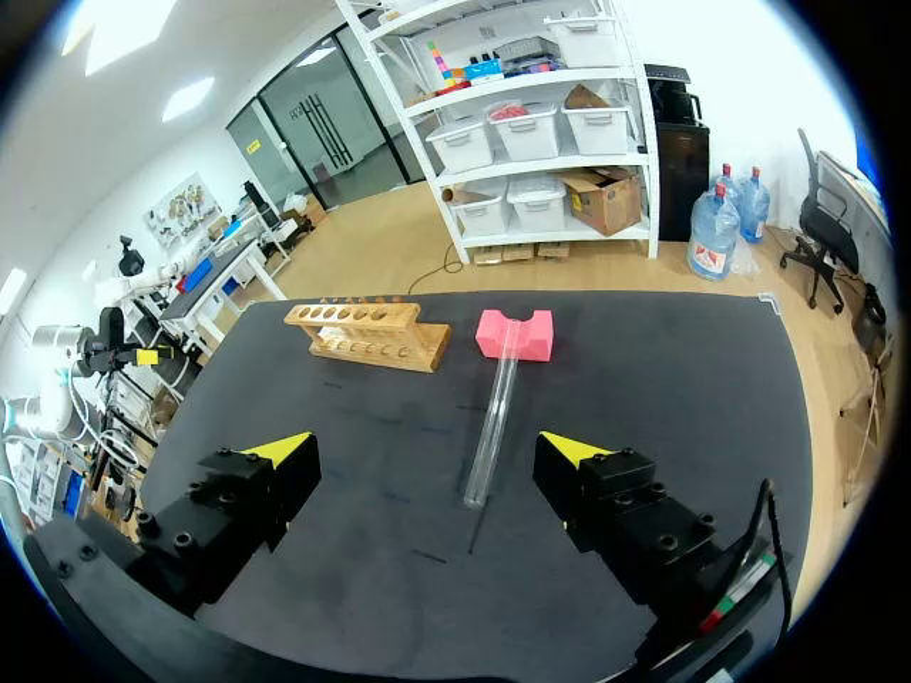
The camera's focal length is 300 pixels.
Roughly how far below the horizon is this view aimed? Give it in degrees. 46°.
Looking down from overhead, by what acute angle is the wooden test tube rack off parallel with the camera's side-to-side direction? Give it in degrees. 19°.
